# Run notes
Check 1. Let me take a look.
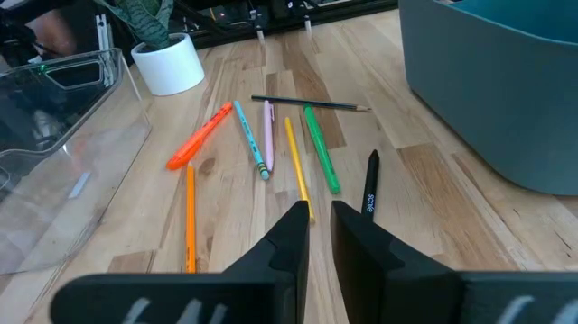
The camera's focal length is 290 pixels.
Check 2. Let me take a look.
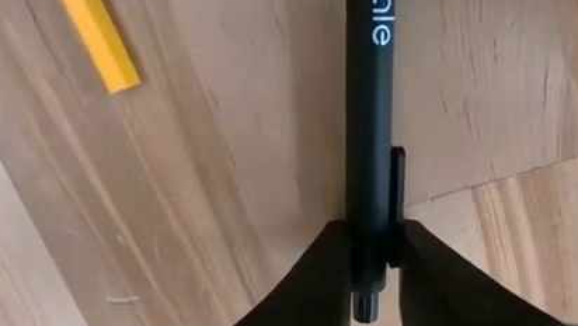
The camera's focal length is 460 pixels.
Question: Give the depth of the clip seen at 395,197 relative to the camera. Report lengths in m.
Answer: 0.103 meters

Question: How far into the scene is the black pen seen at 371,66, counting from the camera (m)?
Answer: 0.093 meters

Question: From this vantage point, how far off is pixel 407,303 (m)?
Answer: 0.089 meters

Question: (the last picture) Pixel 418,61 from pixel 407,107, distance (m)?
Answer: 0.011 meters

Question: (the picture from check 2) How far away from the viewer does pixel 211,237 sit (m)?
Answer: 0.117 meters

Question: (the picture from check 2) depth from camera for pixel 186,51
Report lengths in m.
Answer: 0.105 meters

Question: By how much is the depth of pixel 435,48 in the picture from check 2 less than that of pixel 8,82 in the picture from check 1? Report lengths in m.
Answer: 0.287 meters

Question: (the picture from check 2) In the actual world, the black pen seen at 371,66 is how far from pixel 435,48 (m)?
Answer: 0.017 meters

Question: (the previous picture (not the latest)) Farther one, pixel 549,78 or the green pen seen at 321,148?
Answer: The green pen seen at 321,148

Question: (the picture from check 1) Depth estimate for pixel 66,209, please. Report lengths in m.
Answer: 0.258 meters

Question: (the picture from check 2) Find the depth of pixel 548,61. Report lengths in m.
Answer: 0.096 meters

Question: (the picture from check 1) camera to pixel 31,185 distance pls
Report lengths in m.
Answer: 0.224 meters

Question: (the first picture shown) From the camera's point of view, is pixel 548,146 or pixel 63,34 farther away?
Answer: Pixel 63,34

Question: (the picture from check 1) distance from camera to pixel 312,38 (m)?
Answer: 0.592 meters

